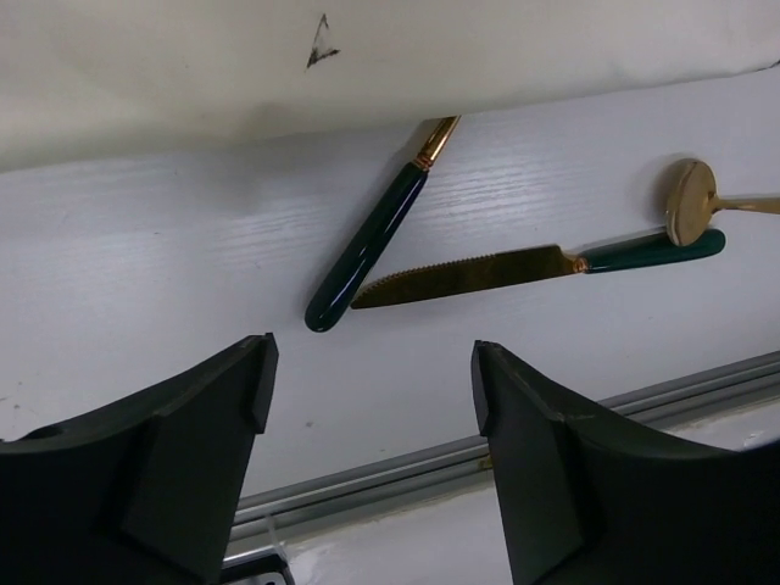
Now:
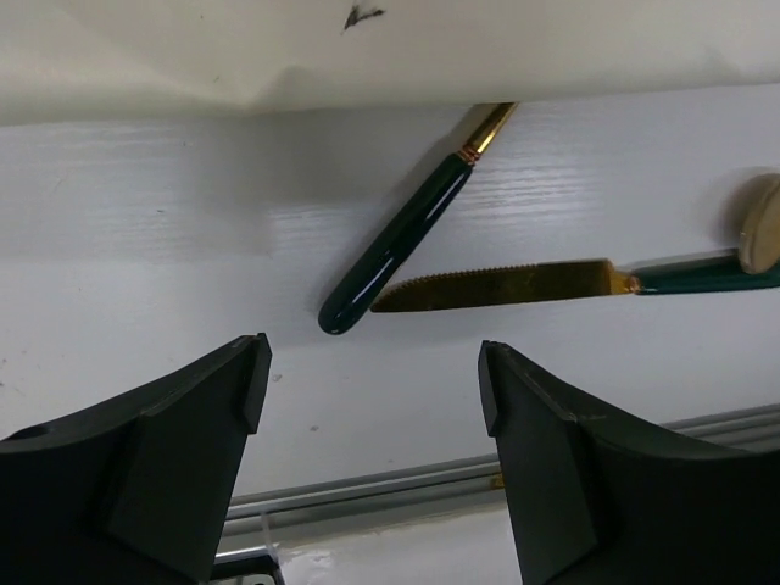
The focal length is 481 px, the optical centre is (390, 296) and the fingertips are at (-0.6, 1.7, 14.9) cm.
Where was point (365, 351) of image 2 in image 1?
[349, 346]
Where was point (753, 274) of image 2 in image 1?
[682, 247]
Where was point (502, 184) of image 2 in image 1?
[455, 186]
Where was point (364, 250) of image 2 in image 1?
[340, 254]
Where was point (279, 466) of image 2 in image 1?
[279, 465]
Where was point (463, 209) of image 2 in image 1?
[423, 210]
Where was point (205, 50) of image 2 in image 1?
[190, 94]
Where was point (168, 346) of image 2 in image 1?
[170, 355]
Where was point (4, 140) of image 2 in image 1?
[18, 183]
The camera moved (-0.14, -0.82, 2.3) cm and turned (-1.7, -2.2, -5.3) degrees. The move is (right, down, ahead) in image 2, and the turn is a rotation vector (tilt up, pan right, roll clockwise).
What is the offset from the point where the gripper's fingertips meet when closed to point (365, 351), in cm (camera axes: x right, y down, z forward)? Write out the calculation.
Match in image 1: (349, 346)
Lens distortion: small
With the camera's turn undone = (349, 346) rotated by (1.7, 2.2, 5.3) degrees = (364, 328)
Parallax in y = 328 - 351 = -23 px
Pixels from centre = 328 - 296 = 32 px
Depth = (focal length * move down - pixels from centre * move ahead) / parallax = (481 * (-0.82) - 32 * 2.3) / (-23) = (-394.42 - 73.6) / (-23) = -468.02 / (-23) = 20.3 cm
Right of the camera = (x - centre x) * depth / focal length = (365 - 390) * 20.3 / 481 = -1.1 cm
Down from the camera = (y - centre y) * depth / focal length = (351 - 296) * 20.3 / 481 = 2.3 cm
Offset = (right, down, depth) - fingertips = (-1.1, 2.3, 20.3) - (-0.6, 1.7, 14.9) = (-0.5, 0.6, 5.4) cm
Is that point where the fingertips would close? no
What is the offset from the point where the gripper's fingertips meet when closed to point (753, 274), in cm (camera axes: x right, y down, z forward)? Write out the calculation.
Match in image 1: (682, 247)
Lens distortion: small
With the camera's turn undone = (682, 247) rotated by (1.7, 2.2, 5.3) degrees = (713, 260)
Parallax in x = 713 - 753 = -40 px
Pixels from centre = 713 - 390 = 323 px
Depth = (focal length * move right - pixels from centre * move ahead) / parallax = (481 * (-0.14) - 323 * 2.3) / (-40) = (-67.34 - 742.9) / (-40) = -810.24 / (-40) = 20.3 cm
Right of the camera ~ 15.6 cm
Down from the camera ~ -0.9 cm
Offset = (right, down, depth) - fingertips = (15.6, -0.9, 20.3) - (-0.6, 1.7, 14.9) = (16.2, -2.6, 5.4) cm
Is that point where the fingertips would close? no
